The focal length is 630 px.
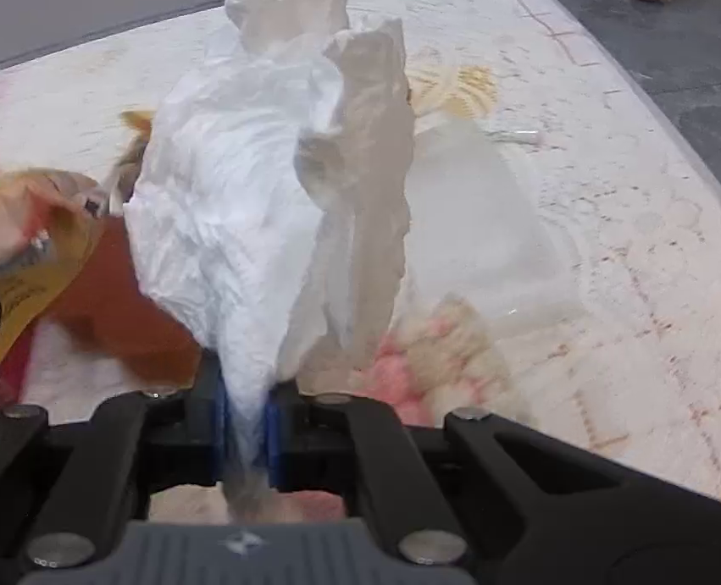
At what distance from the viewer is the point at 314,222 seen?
107mm

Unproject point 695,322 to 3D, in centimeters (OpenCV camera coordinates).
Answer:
(15.8, 1.8, 26.9)

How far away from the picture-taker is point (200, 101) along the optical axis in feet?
0.378

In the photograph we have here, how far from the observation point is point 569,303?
288 millimetres

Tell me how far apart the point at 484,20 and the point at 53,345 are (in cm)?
40.4

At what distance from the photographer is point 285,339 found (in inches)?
4.11

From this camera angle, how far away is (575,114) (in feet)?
1.250

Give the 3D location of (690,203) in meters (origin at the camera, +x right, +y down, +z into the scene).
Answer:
(0.185, -0.043, 0.315)

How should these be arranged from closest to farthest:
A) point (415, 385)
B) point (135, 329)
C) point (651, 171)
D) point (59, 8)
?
point (415, 385)
point (135, 329)
point (651, 171)
point (59, 8)

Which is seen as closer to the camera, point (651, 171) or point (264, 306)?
point (264, 306)

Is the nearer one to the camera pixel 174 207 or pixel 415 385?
pixel 174 207

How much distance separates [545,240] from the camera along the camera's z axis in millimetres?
315

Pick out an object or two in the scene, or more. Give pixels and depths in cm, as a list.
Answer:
- crumpled white plastic bag [283, 187]: 10.9 cm

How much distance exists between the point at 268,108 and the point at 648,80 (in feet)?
3.914

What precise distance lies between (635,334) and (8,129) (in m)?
0.519

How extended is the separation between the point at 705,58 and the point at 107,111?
1.180 meters

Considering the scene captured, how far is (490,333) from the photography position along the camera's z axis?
28.5 cm

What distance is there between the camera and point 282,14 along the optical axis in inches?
4.74
